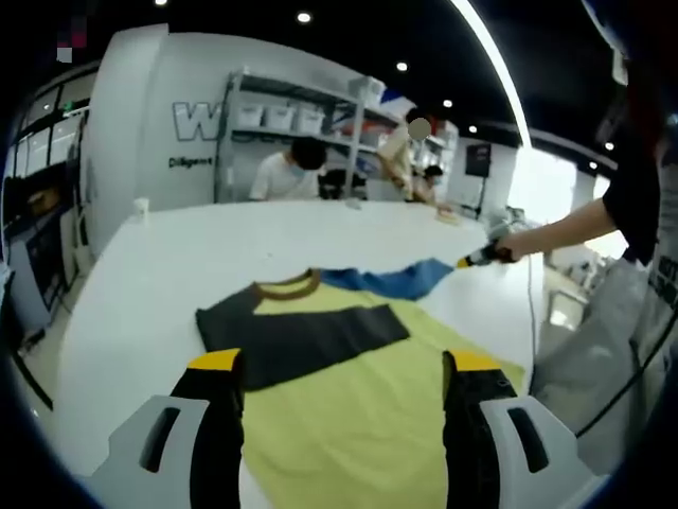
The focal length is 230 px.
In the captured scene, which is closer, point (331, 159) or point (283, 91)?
point (283, 91)

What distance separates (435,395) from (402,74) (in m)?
4.408

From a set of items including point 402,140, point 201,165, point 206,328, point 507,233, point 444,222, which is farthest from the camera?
point 201,165

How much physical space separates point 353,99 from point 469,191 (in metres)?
3.342

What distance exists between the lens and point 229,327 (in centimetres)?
27.8

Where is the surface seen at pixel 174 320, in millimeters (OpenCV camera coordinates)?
(-259, 101, 261)

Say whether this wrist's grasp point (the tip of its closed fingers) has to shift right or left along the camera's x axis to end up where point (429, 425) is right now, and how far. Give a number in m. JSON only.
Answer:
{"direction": "right", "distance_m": 0.097}

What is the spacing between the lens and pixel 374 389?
0.232 meters

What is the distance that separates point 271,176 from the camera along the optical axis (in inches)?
51.33

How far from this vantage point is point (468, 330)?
1.185 feet

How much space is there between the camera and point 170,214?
26.83 inches

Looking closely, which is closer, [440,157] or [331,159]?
[331,159]

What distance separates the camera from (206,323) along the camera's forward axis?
26.3 cm

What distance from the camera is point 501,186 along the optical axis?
407.9cm

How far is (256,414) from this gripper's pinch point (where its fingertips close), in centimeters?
14.8

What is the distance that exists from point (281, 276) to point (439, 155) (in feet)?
15.986

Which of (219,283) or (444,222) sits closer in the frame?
(219,283)

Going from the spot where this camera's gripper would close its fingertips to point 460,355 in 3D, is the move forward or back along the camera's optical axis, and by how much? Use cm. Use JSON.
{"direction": "back", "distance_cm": 2.8}

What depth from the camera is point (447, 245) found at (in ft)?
2.819

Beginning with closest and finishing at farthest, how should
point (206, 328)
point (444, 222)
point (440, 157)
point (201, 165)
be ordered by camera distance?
point (206, 328), point (444, 222), point (201, 165), point (440, 157)

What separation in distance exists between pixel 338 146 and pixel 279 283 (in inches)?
118.40

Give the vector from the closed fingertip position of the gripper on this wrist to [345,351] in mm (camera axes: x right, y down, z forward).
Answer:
(4, 80, 160)

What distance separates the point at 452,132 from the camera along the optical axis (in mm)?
4335

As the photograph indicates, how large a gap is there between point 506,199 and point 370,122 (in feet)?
11.351

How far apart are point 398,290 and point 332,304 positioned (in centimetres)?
15.1

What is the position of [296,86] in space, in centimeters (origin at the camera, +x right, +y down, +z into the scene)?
(-52.2, -181.1, 190.5)

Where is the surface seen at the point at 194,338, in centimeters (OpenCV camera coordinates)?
(-20.7, 11.6, 24.5)
